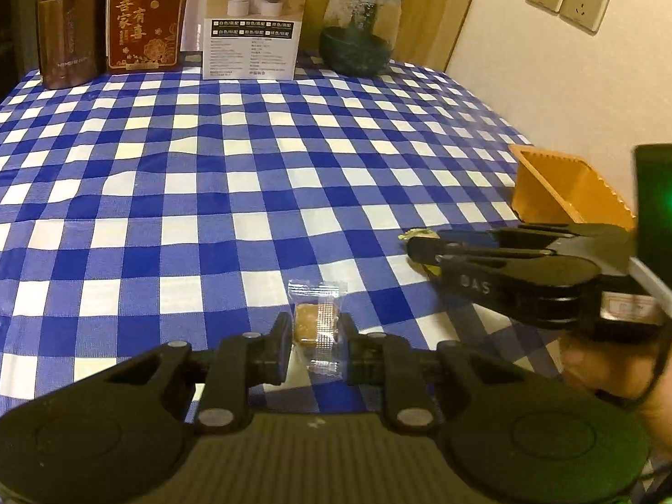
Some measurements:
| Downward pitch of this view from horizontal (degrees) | 48 deg |
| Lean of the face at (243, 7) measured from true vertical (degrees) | 0 deg |
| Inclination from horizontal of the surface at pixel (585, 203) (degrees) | 80 deg |
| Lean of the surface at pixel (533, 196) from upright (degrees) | 21 deg |
